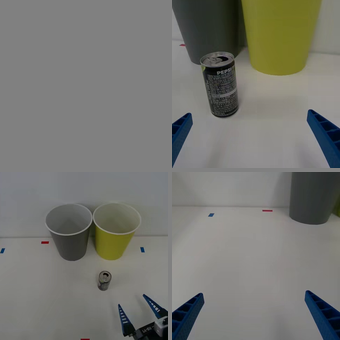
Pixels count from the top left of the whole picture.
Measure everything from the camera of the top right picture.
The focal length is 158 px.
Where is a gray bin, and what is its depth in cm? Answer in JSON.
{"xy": [206, 16], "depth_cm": 38.0}
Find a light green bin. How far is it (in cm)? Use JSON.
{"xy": [280, 18], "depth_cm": 31.6}
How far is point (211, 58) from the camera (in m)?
0.246
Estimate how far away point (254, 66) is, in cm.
42.6
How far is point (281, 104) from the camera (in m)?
0.300
